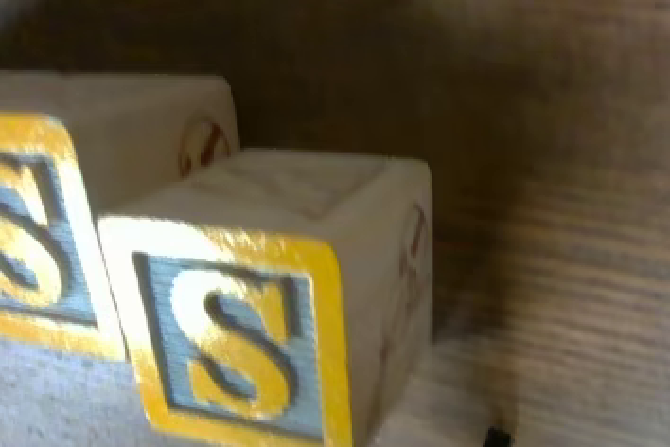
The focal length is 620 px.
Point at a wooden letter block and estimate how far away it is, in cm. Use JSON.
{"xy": [267, 258], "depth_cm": 6.0}
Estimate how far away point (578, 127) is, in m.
0.079
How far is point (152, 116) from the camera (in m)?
0.075
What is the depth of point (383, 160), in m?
0.086
